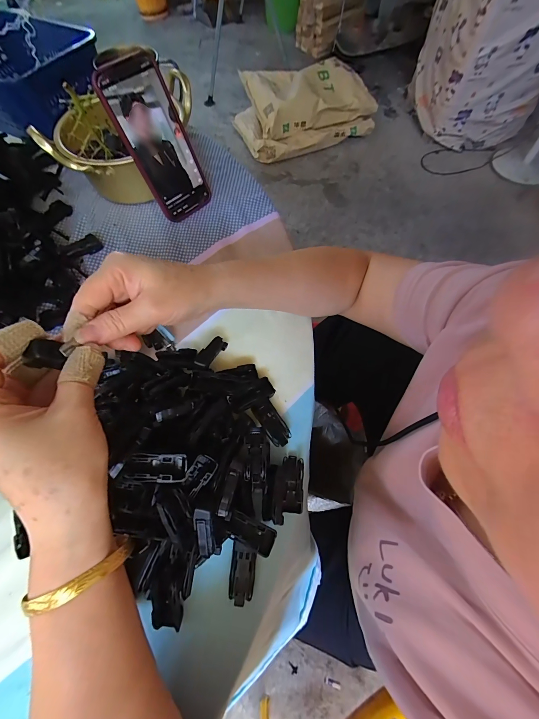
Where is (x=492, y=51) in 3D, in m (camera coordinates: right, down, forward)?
(1.126, -1.556, 1.466)

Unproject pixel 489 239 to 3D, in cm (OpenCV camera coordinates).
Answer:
(117.6, -63.9, 155.2)

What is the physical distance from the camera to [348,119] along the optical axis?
1.79 meters

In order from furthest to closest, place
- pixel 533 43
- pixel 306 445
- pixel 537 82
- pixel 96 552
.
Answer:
1. pixel 537 82
2. pixel 533 43
3. pixel 306 445
4. pixel 96 552

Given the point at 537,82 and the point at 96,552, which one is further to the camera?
the point at 537,82

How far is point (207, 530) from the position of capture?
227 mm

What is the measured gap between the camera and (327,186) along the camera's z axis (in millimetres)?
1641

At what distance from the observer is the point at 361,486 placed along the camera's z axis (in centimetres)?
32.3

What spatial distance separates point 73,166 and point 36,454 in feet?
1.31

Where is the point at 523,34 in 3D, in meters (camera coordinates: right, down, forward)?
(1.232, -1.572, 1.405)

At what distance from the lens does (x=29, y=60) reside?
1.796 feet

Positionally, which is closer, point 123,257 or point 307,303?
point 123,257

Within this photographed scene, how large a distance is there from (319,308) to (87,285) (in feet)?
0.75

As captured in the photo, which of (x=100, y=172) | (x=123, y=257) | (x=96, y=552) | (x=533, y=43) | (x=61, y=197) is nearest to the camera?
(x=96, y=552)

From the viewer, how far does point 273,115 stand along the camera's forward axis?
66.14 inches

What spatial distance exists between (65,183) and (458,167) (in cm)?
219.5

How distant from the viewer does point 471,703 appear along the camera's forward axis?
0.13m

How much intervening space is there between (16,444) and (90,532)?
60mm

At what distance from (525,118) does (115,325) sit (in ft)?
8.87

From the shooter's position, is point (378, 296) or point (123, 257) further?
point (378, 296)

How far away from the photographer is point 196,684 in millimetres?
218

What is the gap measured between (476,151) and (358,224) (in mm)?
1106

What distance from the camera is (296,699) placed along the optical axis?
0.81 meters
